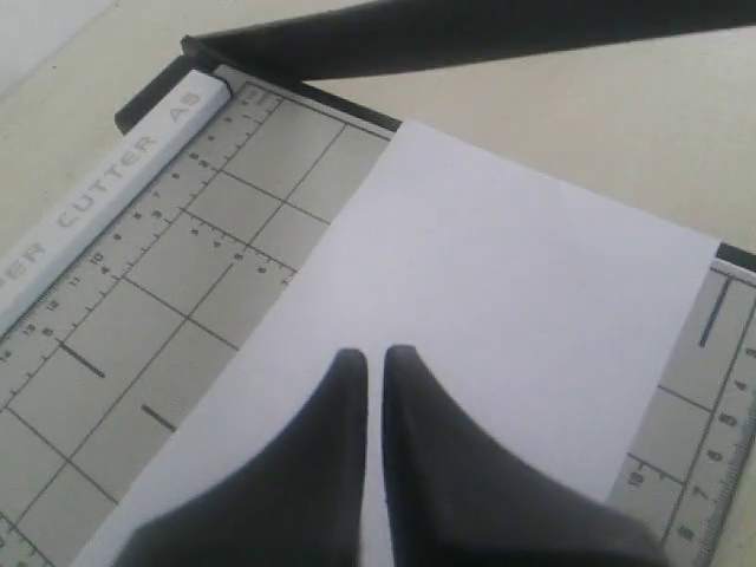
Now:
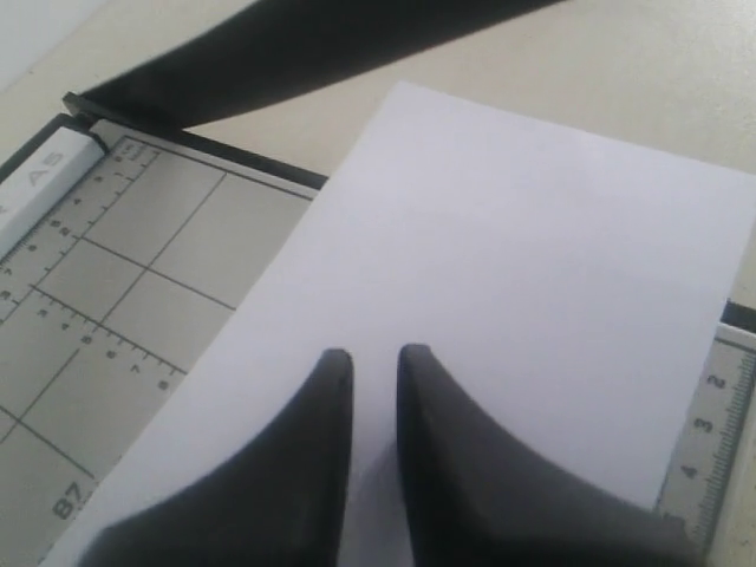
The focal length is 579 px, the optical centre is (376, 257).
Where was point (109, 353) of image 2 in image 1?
[260, 269]
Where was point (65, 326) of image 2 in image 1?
[217, 244]
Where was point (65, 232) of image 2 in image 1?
[204, 164]
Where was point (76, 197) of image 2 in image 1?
[209, 134]
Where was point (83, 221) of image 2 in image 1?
[219, 156]
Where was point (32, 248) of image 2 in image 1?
[175, 176]
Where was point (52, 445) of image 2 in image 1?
[220, 338]
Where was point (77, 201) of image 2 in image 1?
[211, 138]
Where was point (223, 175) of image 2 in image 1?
[343, 126]
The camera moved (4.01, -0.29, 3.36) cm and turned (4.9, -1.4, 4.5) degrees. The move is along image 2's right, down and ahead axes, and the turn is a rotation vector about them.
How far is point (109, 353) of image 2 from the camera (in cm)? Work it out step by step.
In image 1: (260, 269)
Lens distortion: small
With the camera's turn undone = (260, 269) rotated by (-4.9, 1.4, -4.5) degrees = (277, 327)
Shift in x = 277 - 109 = 168 px
Pixels from centre = 277 - 376 = -99 px
Depth = (focal length * move right - pixels from centre * move ahead) / shift = (579 * 4.01 - (-99) * 3.36) / 168 = (2321.79 - (-332.64)) / 168 = 2654.43 / 168 = 15.8 cm
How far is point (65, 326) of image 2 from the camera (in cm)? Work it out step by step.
In image 1: (217, 244)
Lens distortion: small
With the camera's turn undone = (217, 244) rotated by (-4.9, 1.4, -4.5) degrees = (233, 305)
Shift in x = 233 - 65 = 168 px
Pixels from centre = 233 - 376 = -143 px
Depth = (focal length * move right - pixels from centre * move ahead) / shift = (579 * 4.01 - (-143) * 3.36) / 168 = (2321.79 - (-480.48)) / 168 = 2802.27 / 168 = 16.7 cm
